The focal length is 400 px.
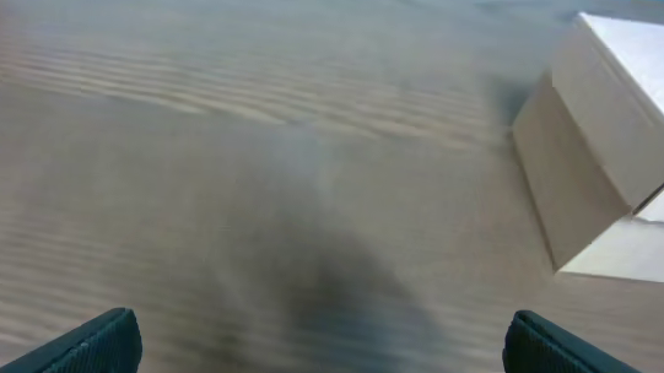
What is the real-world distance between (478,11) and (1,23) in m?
0.485

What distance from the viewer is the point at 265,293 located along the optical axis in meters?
0.220

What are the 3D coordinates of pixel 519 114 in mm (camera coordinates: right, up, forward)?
(148, 57, 319)

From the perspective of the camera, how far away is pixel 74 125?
283mm

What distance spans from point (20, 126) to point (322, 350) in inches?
10.34

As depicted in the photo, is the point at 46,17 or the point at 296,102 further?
the point at 46,17

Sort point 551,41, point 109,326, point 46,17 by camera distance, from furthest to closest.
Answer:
point 551,41, point 46,17, point 109,326

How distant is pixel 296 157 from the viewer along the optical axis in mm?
288

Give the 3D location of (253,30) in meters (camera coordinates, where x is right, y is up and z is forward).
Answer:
(-0.077, 0.153, 0.389)

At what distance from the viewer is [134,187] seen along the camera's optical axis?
0.255 metres

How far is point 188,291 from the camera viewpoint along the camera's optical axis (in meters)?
0.216

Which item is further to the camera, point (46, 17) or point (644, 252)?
point (46, 17)

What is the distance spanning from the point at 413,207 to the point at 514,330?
180 mm

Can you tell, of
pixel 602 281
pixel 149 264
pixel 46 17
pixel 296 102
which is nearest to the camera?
pixel 149 264

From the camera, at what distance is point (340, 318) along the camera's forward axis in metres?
0.217

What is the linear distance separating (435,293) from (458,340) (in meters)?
0.028

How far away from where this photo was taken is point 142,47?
35.1 cm

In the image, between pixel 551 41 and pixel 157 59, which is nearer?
pixel 157 59

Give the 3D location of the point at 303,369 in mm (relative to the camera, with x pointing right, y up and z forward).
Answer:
(-14, -92, 198)

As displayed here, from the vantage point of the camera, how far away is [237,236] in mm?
242

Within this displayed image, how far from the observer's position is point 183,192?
0.845 feet

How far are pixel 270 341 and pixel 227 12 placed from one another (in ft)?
1.096

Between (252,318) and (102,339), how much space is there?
0.138 meters
